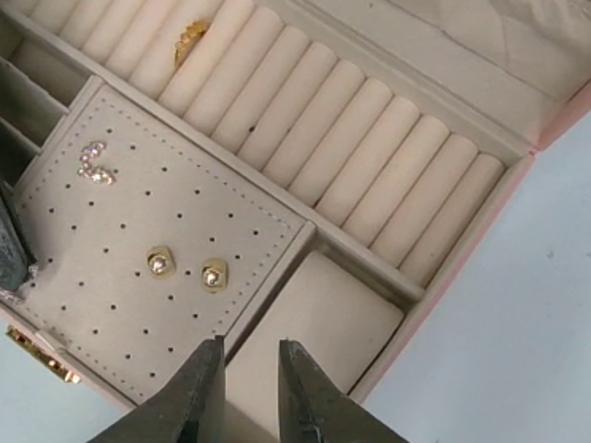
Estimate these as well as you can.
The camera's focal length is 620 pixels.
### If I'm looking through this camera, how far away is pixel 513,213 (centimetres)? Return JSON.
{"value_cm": 31.2}

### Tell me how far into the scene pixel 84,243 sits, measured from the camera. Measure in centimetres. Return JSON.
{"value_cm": 24.3}

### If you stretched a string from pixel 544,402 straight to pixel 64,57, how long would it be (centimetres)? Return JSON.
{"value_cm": 26.8}

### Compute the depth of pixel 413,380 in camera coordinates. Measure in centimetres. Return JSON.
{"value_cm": 30.2}

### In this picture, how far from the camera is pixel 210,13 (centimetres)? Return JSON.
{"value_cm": 26.6}

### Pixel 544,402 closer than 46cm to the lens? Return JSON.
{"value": true}

